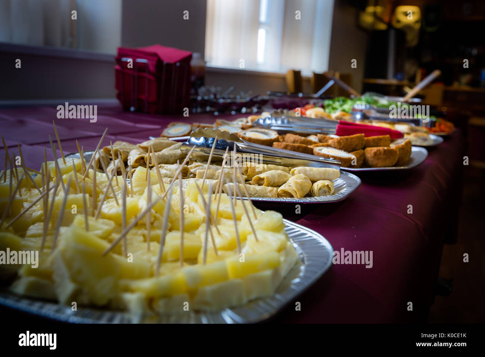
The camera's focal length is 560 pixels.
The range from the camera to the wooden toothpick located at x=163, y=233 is 42 centimetres.
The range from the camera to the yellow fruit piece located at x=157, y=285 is 40 centimetres.
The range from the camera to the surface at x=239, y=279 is 41 centimetres.
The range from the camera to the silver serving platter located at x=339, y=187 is 65 centimetres.
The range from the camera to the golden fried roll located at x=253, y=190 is 60 centimetres.
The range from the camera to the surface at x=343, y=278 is 48 centimetres.
